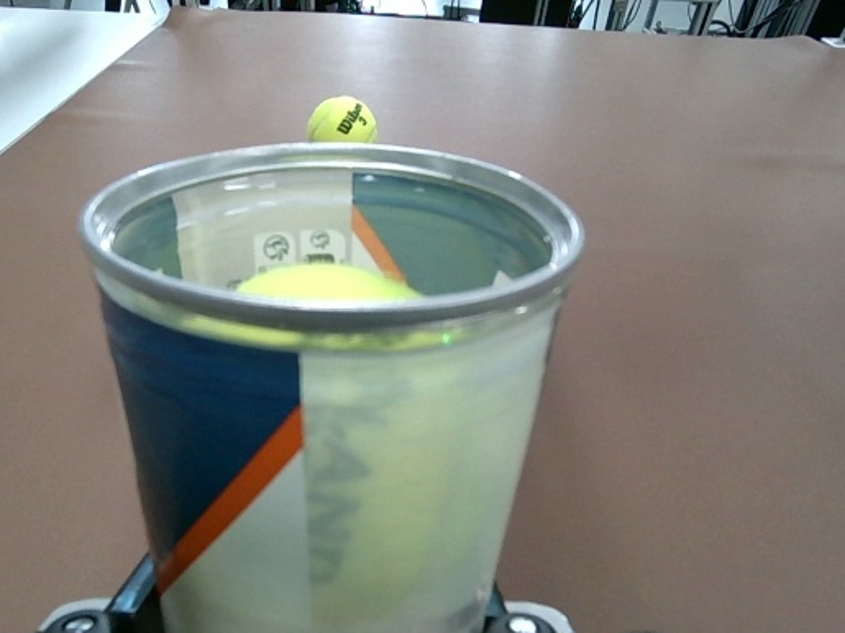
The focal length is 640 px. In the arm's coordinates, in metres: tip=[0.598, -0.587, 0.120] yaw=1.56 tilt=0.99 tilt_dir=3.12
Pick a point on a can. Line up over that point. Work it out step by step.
Can: at (320, 438)
Going straight down, the gripper lands: below the image
Offset right in the image: about 0.004 m
Offset up in the image: about -0.033 m (as if seen from straight overhead; perspective puts the point's pixel above the landing spot)
Image right, in the arm's axes = (cos(yaw), sin(yaw)) = (cos(1.56), sin(1.56)) = (0.011, 1.000)
Image up, in the arm's axes = (-sin(yaw), cos(yaw)) = (-1.000, 0.011)
Move = offset right * image right + offset up * image up = 0.004 * (0.011, 1.000) + (-0.033) * (-1.000, 0.011) = (0.033, 0.004) m
New position = tip + move = (0.598, -0.587) + (0.033, 0.004) = (0.631, -0.583) m
Distance to move = sqrt(0.033^2 + 0.004^2) = 0.033 m
Lined up before moving (within 0.02 m)? 0.033 >= 0.02, so no
